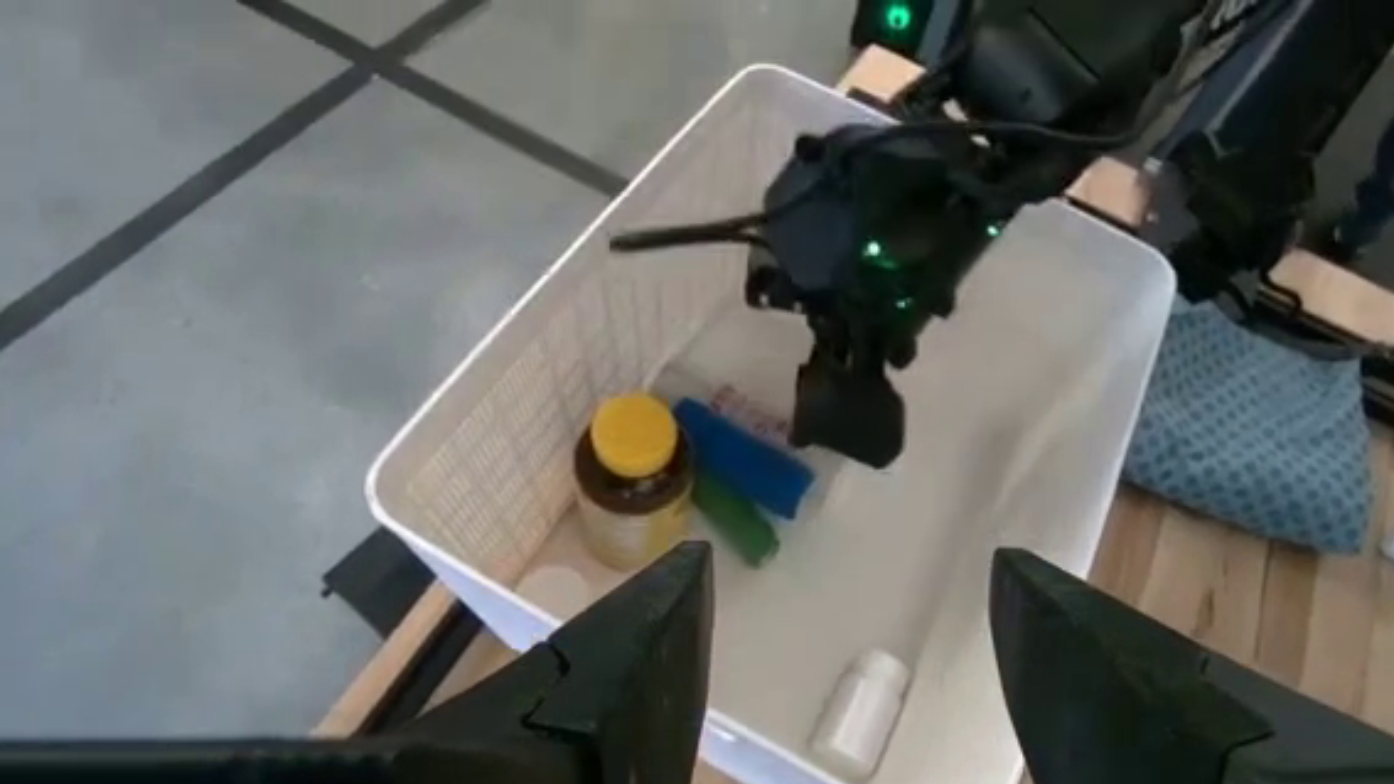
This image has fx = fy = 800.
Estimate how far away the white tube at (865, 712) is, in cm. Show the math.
True span ≈ 4.3 cm
Edge pixels: (831, 697), (894, 726)
Span in pixels = √((894 − 831)² + (726 − 697)²) = 69 px
Distance = focal length × true span / span in pixels = 800 × 4.3 / 69 = 49.9 cm
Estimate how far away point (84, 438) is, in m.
1.348
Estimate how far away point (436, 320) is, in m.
1.581
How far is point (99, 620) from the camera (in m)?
1.220
